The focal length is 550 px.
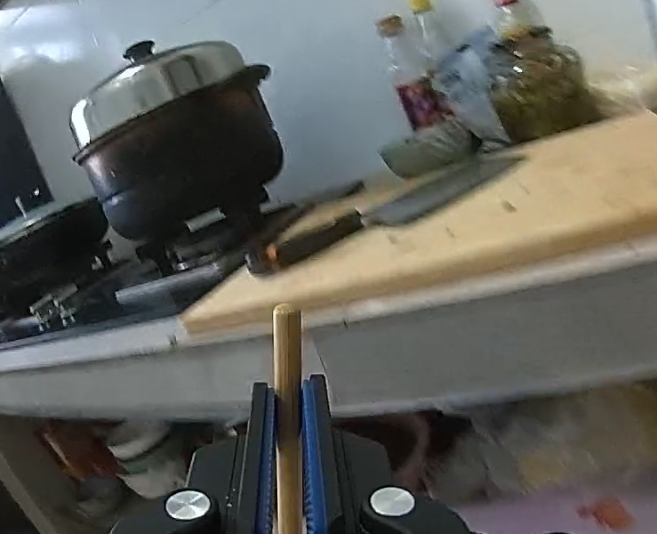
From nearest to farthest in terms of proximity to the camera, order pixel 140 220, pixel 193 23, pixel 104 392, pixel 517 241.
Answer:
pixel 517 241, pixel 104 392, pixel 140 220, pixel 193 23

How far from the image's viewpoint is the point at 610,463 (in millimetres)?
473

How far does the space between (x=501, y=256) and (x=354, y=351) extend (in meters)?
0.12

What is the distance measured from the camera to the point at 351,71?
34.39 inches

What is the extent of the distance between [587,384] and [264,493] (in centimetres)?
30.3

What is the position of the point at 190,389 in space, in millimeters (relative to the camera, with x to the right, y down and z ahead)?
(-125, 112, 480)

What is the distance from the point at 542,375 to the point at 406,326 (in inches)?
3.82

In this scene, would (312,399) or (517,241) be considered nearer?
(312,399)

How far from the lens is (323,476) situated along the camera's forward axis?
86mm

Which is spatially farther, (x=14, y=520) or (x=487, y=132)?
(x=14, y=520)

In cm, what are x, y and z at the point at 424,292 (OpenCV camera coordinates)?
(6.3, 1.7, 35.7)

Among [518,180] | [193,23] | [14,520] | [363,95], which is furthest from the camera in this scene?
[14,520]

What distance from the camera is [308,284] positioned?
16.35 inches

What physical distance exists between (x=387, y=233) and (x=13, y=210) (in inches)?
44.12

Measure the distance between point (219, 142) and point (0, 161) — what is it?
2.942ft

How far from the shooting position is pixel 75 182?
4.156ft

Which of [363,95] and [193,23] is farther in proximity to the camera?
[193,23]

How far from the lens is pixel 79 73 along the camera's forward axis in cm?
113.0

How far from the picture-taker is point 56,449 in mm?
1064

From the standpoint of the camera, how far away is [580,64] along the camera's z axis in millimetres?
557

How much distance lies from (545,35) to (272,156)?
0.38 m

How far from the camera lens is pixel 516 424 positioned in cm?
54.4

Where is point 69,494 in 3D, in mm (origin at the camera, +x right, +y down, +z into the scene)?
(-582, 524, 1073)
